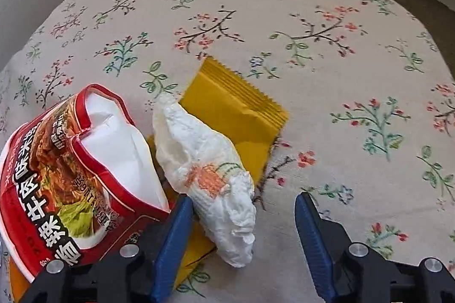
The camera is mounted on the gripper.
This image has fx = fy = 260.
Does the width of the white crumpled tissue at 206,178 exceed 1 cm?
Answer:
yes
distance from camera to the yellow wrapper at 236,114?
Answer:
13.8 cm
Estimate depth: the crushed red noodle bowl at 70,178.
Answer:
9.2 cm
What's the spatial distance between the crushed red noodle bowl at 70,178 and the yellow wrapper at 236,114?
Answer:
8.8 cm
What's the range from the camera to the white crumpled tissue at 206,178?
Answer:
11.4 cm
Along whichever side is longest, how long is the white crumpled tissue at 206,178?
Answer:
8.2 cm
